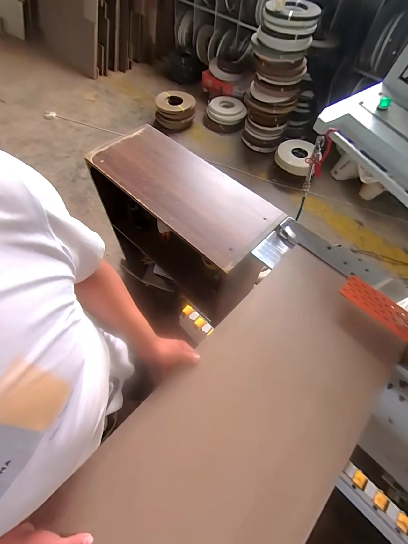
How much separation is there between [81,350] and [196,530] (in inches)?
17.89

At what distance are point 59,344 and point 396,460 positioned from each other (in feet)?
4.60

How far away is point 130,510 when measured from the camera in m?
0.49

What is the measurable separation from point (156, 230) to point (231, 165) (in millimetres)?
1646

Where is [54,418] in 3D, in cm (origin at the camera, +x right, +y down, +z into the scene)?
(-16.6, 16.2, 27.2)

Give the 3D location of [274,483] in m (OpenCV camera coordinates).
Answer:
(0.136, 0.409, 0.475)

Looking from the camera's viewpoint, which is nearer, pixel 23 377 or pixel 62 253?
pixel 23 377

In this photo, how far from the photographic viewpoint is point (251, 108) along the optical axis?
227.7 cm

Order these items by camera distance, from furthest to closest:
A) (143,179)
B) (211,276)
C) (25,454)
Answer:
(211,276) → (143,179) → (25,454)

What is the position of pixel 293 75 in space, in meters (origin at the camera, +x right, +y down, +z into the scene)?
(0.789, -1.737, 2.177)

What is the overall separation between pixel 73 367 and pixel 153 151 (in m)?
0.97

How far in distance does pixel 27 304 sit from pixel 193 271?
1.07 metres

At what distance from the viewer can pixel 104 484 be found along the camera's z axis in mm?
513

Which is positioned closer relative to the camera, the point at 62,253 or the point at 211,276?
the point at 62,253

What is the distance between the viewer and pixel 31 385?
0.23 metres

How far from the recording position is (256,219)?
3.003ft

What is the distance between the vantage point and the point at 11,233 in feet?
0.73

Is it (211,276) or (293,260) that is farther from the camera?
(211,276)

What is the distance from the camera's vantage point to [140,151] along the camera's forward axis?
3.403 feet

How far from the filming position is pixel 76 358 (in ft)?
0.99

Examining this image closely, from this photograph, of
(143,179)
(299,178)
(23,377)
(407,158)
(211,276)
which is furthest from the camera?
(299,178)

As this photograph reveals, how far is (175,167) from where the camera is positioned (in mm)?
1023

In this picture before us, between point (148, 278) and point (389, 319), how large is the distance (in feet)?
4.31
